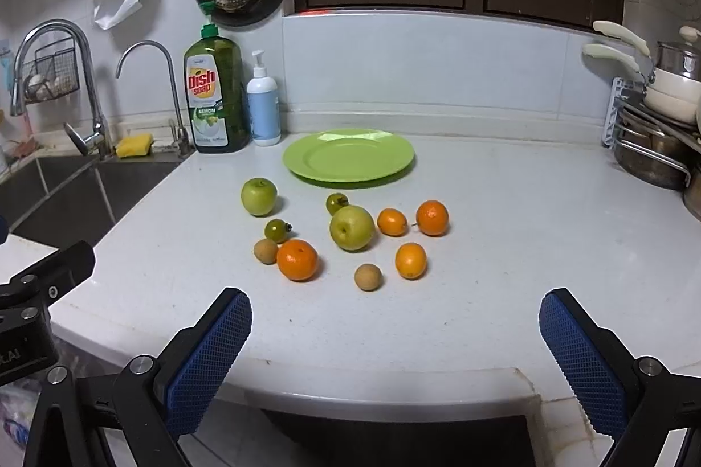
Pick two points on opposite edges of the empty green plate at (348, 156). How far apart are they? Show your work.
Real span ≈ 21.9 cm
Edges: (283, 161), (415, 156)
Span in the image = √((415 − 283)² + (161 − 156)²) = 132 px
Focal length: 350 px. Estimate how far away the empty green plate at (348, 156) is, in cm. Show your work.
Depth = focal length × real span ÷ span in the image = 350 × 21.9 ÷ 132 = 58.1 cm
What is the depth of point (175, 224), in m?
0.42
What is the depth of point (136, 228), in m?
0.40
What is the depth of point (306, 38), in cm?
64.7
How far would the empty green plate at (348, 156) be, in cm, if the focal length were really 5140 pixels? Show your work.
Depth = focal length × real span ÷ span in the image = 5140 × 21.9 ÷ 132 = 852.8 cm
